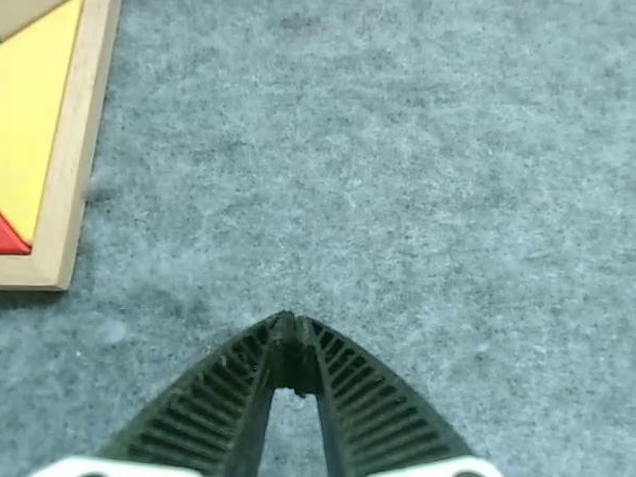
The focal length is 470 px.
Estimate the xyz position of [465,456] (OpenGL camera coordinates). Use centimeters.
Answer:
(2.5, -3.7, -8.0)

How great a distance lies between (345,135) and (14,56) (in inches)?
4.67

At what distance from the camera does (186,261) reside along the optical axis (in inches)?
6.16

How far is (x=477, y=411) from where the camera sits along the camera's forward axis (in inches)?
5.71

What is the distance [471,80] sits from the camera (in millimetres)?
181

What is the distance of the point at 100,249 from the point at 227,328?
50 mm

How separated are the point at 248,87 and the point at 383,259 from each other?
0.081 metres

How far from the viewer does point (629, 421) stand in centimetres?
14.5

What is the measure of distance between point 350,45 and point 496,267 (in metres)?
0.100

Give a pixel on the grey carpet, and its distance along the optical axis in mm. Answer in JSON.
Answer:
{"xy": [400, 140], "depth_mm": 172}

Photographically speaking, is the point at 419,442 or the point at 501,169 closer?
the point at 419,442

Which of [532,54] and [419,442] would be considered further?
[532,54]

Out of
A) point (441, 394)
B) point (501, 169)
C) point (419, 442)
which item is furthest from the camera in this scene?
point (501, 169)

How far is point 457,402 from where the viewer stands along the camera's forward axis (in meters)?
0.146

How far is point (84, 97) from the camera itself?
16.4cm

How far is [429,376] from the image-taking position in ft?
0.485

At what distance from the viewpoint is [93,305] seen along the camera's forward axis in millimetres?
152

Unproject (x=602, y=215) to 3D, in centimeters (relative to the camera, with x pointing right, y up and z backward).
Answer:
(9.9, 0.8, -16.5)
